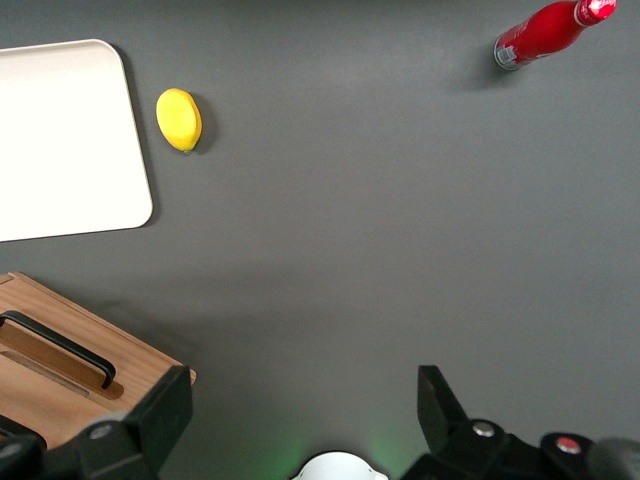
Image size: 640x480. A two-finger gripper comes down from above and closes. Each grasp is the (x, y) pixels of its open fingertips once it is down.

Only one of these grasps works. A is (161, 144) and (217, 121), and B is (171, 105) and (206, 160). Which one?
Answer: A

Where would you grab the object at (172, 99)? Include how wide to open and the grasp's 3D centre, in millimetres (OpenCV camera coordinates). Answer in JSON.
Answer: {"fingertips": [[153, 124], [214, 117]], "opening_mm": 90, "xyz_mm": [-202, -172, 552]}

